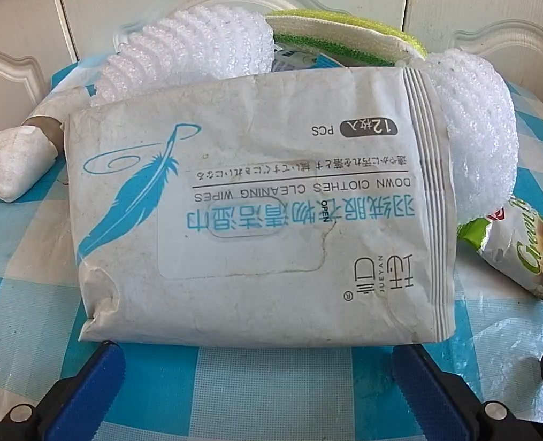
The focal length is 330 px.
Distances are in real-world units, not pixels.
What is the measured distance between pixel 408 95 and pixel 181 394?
13.2cm

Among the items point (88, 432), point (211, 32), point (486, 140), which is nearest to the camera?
point (88, 432)

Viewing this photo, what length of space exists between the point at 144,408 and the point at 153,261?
0.055 metres

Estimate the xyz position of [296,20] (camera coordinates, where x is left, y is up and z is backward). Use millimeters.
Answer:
(-16, 124, -174)

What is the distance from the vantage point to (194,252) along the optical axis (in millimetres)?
95

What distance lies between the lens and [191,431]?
0.301ft

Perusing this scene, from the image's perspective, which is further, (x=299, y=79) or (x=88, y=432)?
(x=299, y=79)

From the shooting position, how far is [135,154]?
0.332 ft

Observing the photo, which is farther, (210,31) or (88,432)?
(210,31)

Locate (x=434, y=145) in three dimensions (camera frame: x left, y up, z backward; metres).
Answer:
(-0.056, 0.027, -0.101)

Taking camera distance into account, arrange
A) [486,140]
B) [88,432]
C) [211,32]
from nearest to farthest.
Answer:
[88,432]
[486,140]
[211,32]

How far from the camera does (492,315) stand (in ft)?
0.397

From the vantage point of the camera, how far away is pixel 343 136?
0.101 meters

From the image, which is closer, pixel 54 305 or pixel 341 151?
pixel 341 151

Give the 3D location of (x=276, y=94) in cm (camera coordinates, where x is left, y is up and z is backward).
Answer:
(-0.2, 4.1, -10.2)

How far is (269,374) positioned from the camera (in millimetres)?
107

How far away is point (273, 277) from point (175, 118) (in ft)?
0.200

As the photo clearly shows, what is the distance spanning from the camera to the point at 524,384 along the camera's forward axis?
0.098m

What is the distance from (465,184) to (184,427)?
0.132 m

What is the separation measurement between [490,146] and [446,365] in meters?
0.086

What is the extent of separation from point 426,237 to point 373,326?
0.034 meters

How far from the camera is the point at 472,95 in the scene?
0.344ft

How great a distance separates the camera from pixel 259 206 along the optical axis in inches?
3.85
